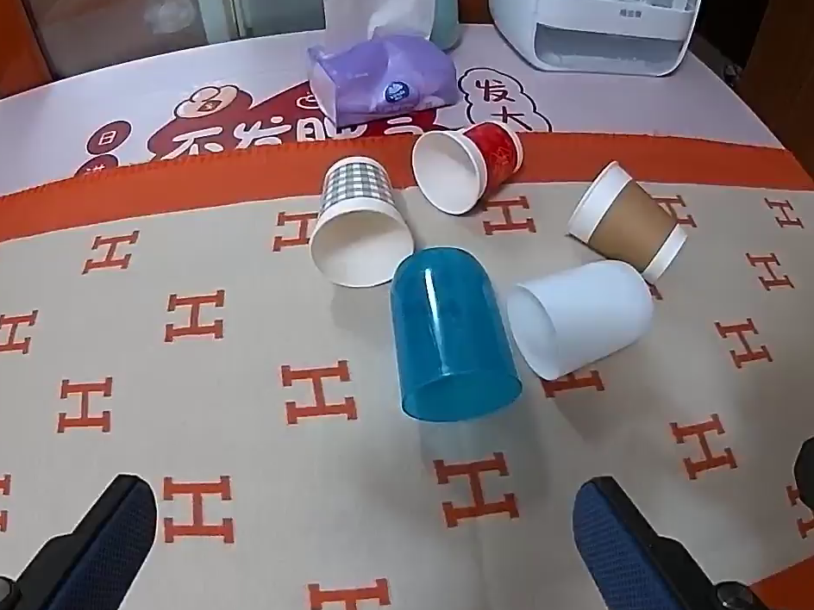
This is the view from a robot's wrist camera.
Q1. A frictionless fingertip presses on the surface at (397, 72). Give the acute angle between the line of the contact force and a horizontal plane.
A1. 41°

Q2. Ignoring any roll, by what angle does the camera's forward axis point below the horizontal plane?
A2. 54°

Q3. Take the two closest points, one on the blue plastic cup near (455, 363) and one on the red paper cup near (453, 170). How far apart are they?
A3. 9.0 cm

